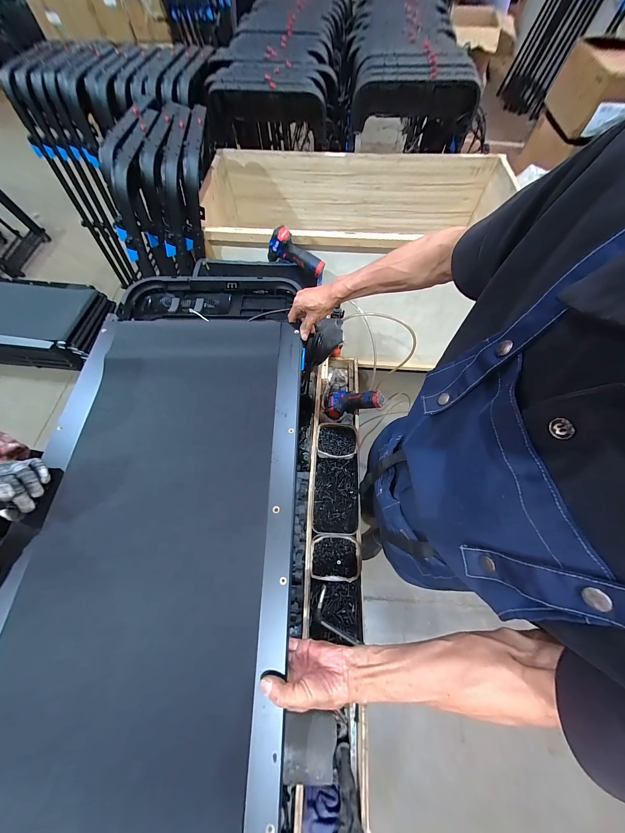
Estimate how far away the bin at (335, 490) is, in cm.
77.5
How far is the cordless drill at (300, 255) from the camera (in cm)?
95.0
